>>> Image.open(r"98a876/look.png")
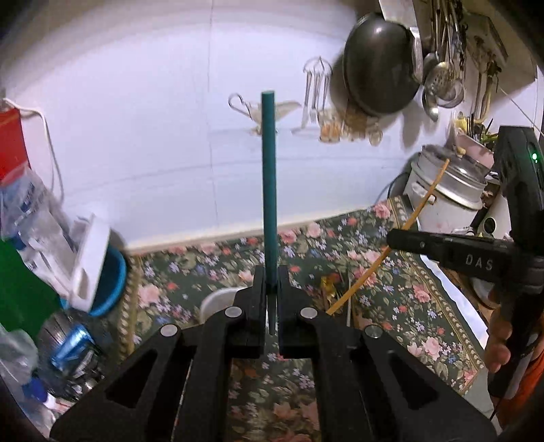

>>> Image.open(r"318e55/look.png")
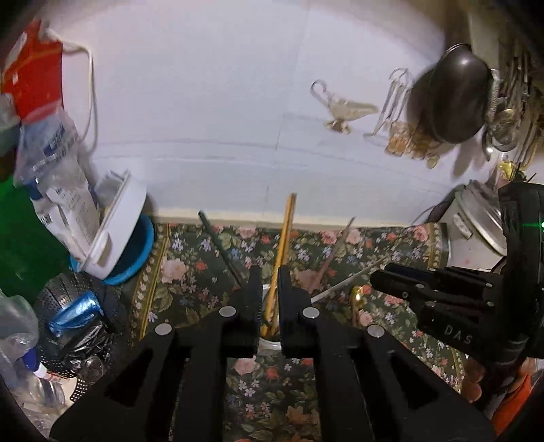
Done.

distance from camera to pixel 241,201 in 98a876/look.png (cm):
44.1
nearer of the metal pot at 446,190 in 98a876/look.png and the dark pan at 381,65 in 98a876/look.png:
dark pan
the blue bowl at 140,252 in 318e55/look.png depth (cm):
31.7
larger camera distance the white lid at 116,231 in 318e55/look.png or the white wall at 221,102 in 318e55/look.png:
white wall
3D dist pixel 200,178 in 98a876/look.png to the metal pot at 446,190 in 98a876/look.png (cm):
55.3
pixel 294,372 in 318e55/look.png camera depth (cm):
26.2
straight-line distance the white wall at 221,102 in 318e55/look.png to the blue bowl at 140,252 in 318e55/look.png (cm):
28.8
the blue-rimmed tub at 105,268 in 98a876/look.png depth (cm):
34.5
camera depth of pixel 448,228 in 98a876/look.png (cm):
39.7
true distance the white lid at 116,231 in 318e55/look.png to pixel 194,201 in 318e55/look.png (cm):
19.6
